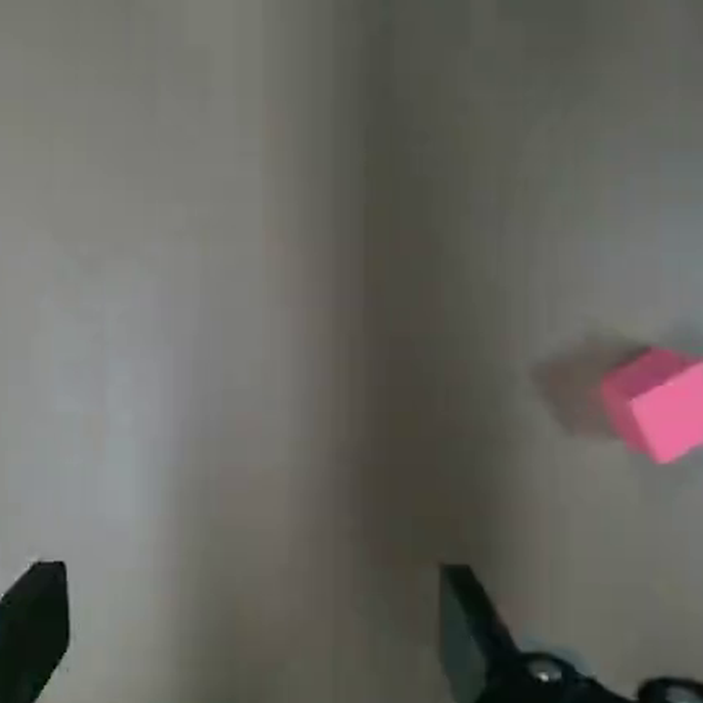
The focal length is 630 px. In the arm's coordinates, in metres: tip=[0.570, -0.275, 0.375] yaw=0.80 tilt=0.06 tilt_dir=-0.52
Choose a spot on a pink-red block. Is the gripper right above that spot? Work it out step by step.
Pink-red block: at (666, 404)
Spot straight below the gripper: (281, 346)
Offset right in the image ≈ 0.285 m
Offset up in the image ≈ -0.034 m
Image right, in the arm's axes = (cos(yaw), sin(yaw)) = (cos(0.80), sin(0.80)) = (0.697, 0.717)
Image up, in the arm's axes = (-sin(yaw), cos(yaw)) = (-0.717, 0.697)
Move = offset right × image right + offset up × image up = 0.285 × (0.697, 0.717) + (-0.034) × (-0.717, 0.697) = (0.223, 0.181) m
Goal = tip + move = (0.570, -0.275) + (0.223, 0.181) = (0.793, -0.094) m
Length of the move = √(0.223² + 0.181²) = 0.287 m
Lined up (within 0.02 m)? 0.287 ≥ 0.02, so no
